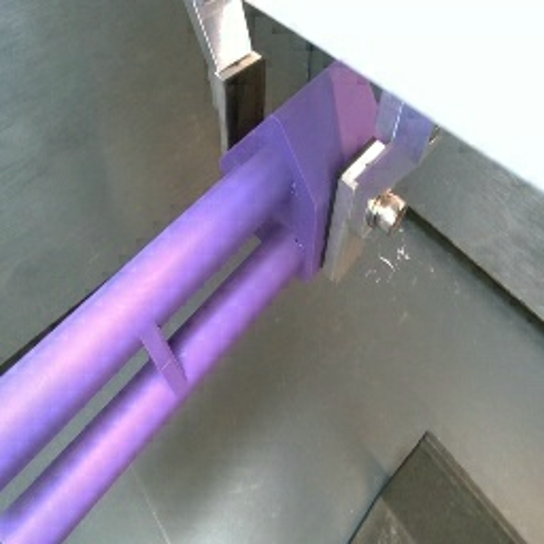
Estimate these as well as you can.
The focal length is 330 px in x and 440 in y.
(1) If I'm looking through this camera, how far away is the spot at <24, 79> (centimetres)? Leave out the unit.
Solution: 21.5
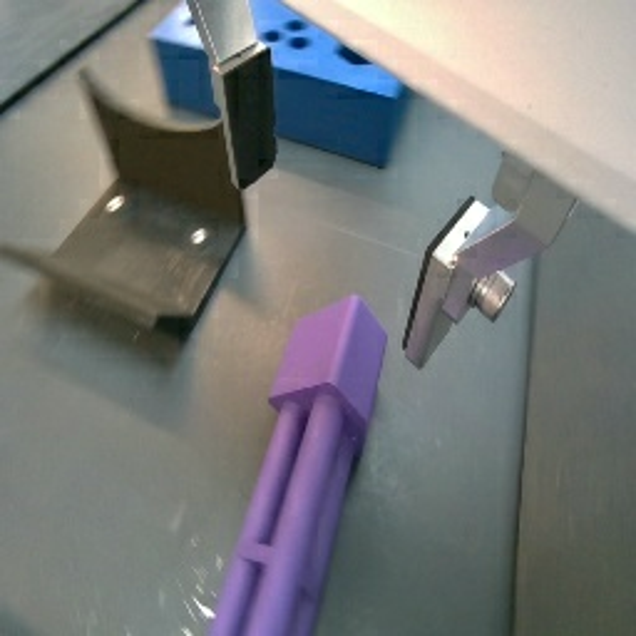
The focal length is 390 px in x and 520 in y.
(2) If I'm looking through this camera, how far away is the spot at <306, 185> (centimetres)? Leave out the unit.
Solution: 32.6
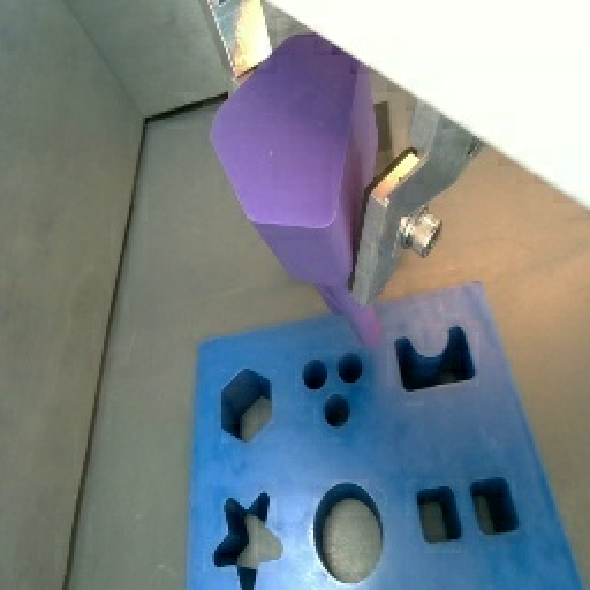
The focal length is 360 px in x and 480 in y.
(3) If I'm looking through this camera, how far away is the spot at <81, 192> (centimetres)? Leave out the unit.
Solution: 41.7
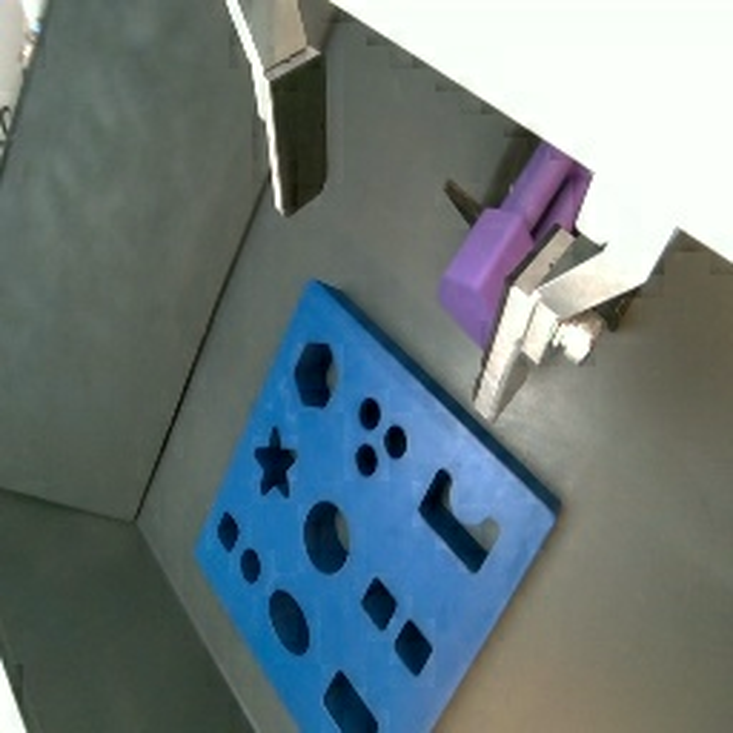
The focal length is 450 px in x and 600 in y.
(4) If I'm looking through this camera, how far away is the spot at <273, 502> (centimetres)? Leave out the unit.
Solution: 38.1
